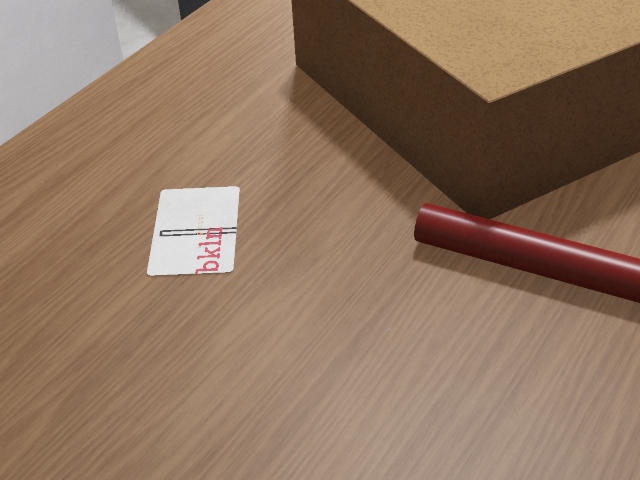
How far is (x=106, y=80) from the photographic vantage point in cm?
78.7

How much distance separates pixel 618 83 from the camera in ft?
2.06

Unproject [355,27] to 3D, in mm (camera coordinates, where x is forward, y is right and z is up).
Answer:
(679, 25, 147)

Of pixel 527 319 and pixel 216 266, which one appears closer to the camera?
pixel 527 319

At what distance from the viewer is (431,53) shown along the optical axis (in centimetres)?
61.5

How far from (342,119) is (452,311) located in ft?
0.69

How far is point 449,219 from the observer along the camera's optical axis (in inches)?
23.64

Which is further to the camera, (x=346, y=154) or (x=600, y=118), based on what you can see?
(x=346, y=154)

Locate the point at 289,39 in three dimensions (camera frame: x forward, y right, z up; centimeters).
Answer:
(82.3, -2.6, 16.8)

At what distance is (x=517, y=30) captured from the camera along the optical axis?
63.2cm

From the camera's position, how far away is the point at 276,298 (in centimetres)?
59.1

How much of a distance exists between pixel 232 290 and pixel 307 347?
0.220ft

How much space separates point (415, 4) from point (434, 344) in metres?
0.24

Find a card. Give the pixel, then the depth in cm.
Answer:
(195, 232), 63.9 cm

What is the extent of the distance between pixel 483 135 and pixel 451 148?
4.1 cm

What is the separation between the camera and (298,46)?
2.535 ft

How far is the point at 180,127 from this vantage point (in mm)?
732
